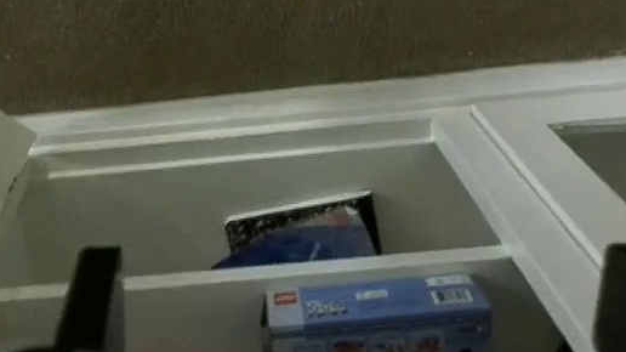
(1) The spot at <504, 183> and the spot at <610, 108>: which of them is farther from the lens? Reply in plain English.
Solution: Depth comparison of the spot at <504, 183> and the spot at <610, 108>: the farther is the spot at <610, 108>.
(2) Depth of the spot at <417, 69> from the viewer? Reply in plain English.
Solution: The range from the camera to the spot at <417, 69> is 1.140m.
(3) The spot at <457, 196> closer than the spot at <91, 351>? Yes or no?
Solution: No.
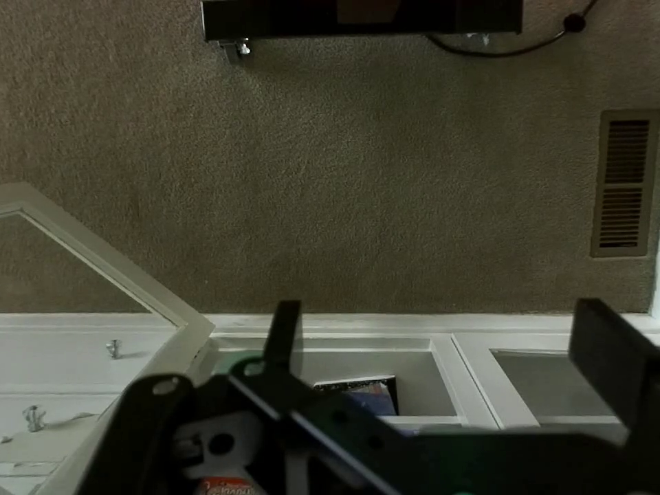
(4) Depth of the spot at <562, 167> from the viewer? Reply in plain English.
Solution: The range from the camera to the spot at <562, 167> is 1.063m.
